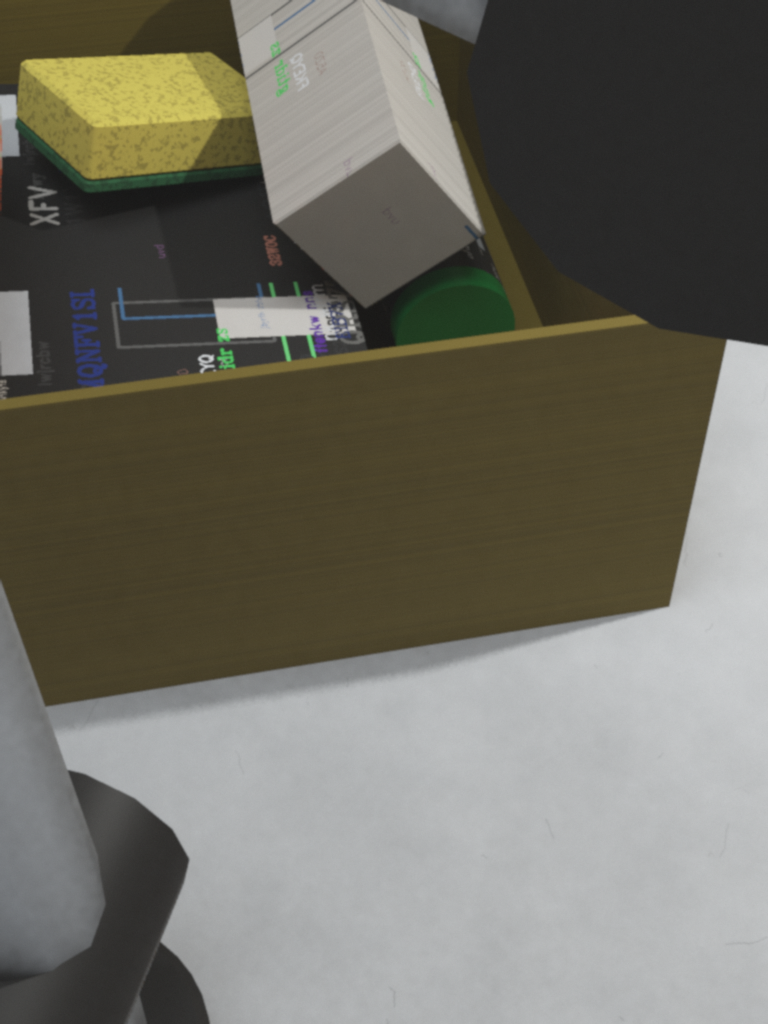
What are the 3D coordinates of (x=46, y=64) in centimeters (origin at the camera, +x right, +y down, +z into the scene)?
(-16.6, -22.0, 73.9)

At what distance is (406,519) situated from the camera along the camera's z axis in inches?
23.47

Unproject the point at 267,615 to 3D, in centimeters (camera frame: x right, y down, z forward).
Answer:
(-4.8, 4.3, 62.2)

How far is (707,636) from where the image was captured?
66.2cm

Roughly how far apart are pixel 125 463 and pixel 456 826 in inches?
7.68

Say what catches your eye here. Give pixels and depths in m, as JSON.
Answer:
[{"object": "sponge", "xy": [139, 119], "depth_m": 0.713}]

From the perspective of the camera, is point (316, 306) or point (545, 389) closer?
point (545, 389)

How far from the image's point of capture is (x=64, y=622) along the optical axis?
600 millimetres

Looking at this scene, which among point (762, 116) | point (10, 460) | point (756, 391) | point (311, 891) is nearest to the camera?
point (762, 116)

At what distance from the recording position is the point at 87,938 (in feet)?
1.37

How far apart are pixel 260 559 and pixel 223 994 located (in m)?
0.16

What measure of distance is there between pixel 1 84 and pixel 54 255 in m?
0.16

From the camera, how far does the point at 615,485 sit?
0.61m

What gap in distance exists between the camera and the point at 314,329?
27.91 inches

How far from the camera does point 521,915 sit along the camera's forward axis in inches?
22.49

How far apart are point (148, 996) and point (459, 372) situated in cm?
24.3

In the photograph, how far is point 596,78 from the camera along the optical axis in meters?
0.19

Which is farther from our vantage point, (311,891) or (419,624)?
(419,624)
